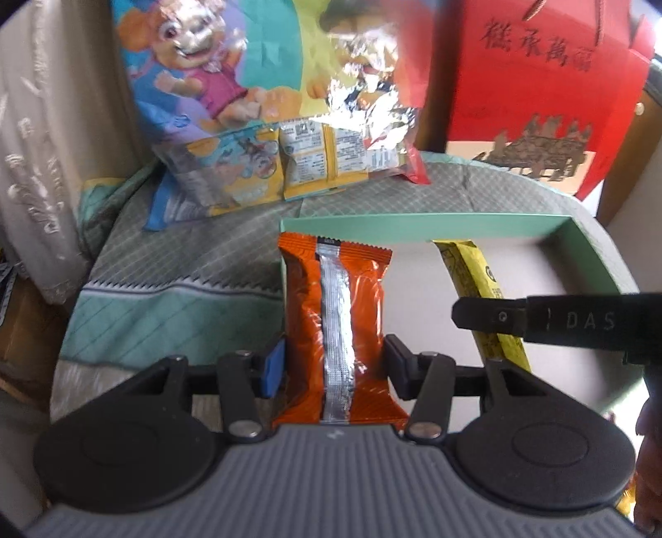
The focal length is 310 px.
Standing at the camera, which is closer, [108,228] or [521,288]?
[521,288]

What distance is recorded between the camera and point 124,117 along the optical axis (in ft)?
1.092

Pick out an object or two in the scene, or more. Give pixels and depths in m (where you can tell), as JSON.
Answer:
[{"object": "mint-green box", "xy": [422, 226], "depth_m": 0.310}, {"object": "quilted grey-green cloth", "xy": [186, 265], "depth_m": 0.286}, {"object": "large cartoon-print snack bag", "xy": [232, 95], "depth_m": 0.264}, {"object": "yellow snack stick", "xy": [468, 269]}, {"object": "orange snack packet", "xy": [336, 306], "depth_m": 0.137}, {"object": "pale curtain", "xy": [46, 145]}]

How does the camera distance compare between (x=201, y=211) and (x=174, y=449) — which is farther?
(x=201, y=211)

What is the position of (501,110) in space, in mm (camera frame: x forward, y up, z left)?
(367, 231, -250)

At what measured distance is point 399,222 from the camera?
11.85 inches

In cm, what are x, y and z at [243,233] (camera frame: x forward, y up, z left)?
(32.0, 3.4, 9.7)

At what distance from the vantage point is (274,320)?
0.855 feet

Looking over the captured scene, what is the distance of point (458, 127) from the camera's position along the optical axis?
1.296 feet

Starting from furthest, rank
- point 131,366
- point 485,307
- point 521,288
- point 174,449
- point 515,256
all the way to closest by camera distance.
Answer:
point 515,256 > point 521,288 > point 131,366 > point 485,307 > point 174,449

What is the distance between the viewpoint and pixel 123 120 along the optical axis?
33.5cm

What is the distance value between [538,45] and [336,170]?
35.2 centimetres

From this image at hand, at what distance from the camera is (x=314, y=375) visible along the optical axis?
0.124 meters

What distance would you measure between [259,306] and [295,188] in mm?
155

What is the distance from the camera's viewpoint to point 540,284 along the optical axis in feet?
1.026

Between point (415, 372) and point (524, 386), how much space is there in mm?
40

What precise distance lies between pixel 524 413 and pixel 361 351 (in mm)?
82

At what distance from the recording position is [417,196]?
1.292 ft
